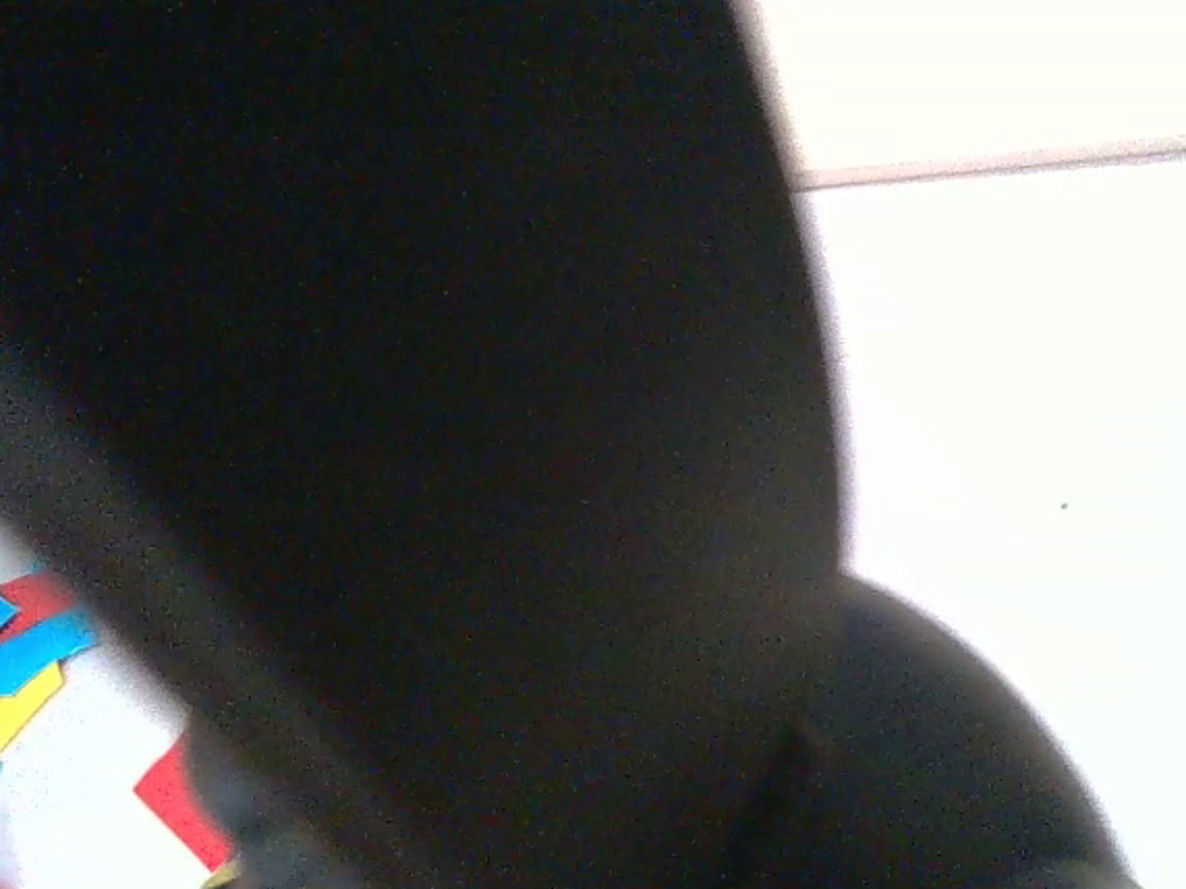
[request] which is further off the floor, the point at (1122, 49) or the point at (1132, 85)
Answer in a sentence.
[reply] It's the point at (1122, 49).
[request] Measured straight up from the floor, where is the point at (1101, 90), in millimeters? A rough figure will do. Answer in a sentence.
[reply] It's 31 millimetres up.
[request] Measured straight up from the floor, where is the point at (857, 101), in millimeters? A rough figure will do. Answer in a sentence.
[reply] It's 41 millimetres up.
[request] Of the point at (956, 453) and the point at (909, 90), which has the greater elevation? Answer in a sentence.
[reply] The point at (909, 90) is higher.
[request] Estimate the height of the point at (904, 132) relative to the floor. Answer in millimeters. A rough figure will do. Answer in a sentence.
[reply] Its height is 19 millimetres.
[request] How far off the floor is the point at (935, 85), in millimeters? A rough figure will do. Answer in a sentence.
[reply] Its height is 44 millimetres.
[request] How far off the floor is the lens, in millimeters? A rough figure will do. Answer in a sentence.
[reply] The camera is at 287 millimetres.
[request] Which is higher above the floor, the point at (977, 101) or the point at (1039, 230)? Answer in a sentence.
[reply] It's the point at (977, 101).
